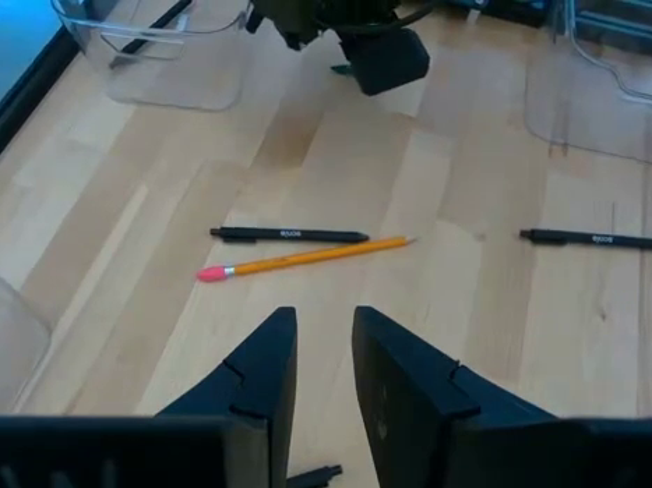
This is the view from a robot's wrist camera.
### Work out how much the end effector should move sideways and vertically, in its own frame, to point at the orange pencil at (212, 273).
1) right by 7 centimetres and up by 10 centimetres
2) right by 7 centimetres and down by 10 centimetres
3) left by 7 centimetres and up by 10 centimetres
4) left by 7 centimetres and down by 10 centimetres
4

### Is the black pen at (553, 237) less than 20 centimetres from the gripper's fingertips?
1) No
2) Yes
1

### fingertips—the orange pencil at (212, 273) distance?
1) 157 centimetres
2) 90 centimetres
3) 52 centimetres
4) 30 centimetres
4

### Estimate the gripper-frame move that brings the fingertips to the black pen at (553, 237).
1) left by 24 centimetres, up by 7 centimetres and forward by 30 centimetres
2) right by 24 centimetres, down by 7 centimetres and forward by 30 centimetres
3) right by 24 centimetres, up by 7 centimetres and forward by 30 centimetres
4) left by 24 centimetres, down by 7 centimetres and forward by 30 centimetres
2

